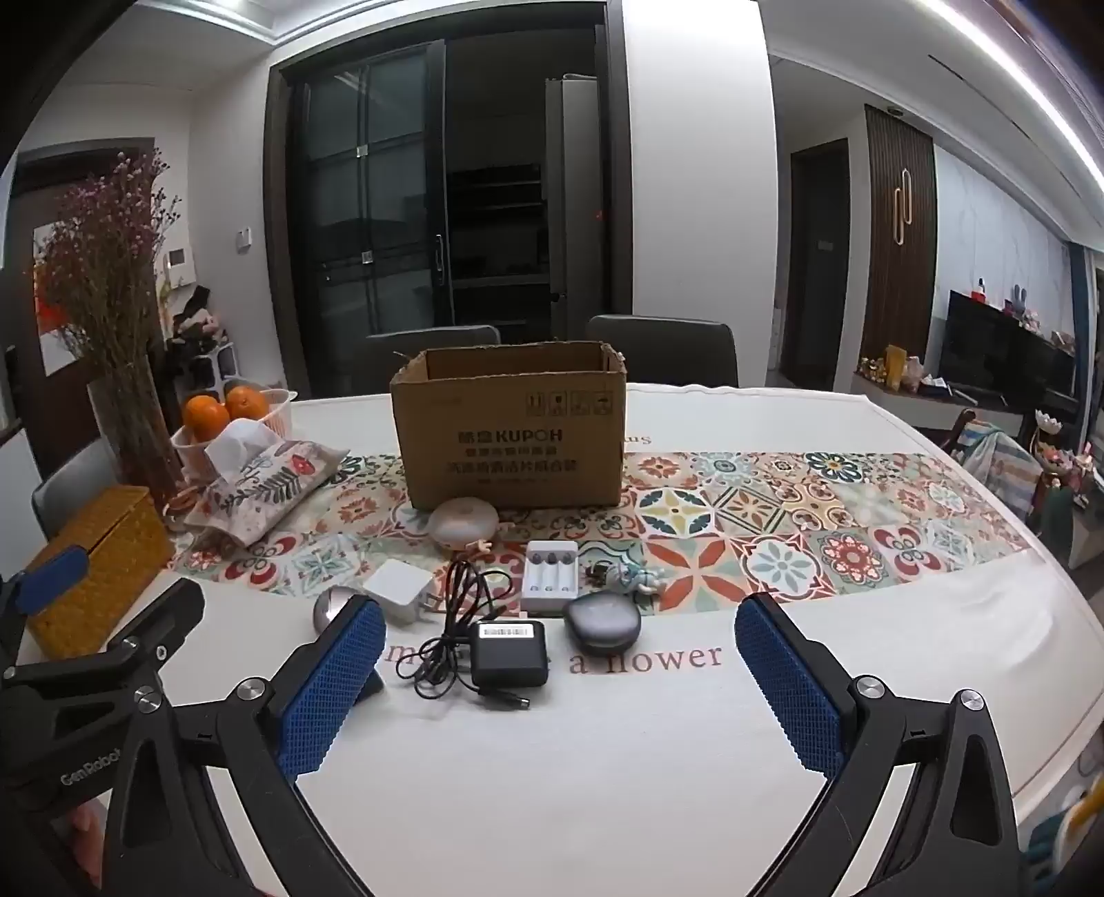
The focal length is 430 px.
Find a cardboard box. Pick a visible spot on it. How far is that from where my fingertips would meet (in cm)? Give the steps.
Where the fingertips would meet: at (561, 592), depth ~ 12.9 cm
Cardboard box: at (509, 430), depth ~ 41.4 cm
Ahead = object depth - fingertip depth = 41.4 - 12.9 = 28.5 cm
Right of the fingertips ~ -4.9 cm
Down from the fingertips ~ -8.1 cm
Total distance = sqrt(ahead**2 + right**2 + down**2) = sqrt(28.5**2 + (-4.9)**2 + (-8.1)**2) = 30.0 cm
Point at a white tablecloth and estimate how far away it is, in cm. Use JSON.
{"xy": [691, 725], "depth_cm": 23.7}
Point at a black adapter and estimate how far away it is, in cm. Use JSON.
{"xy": [509, 653], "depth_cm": 26.8}
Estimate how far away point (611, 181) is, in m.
1.321
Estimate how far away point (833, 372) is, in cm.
266.2
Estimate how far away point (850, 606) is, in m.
0.309
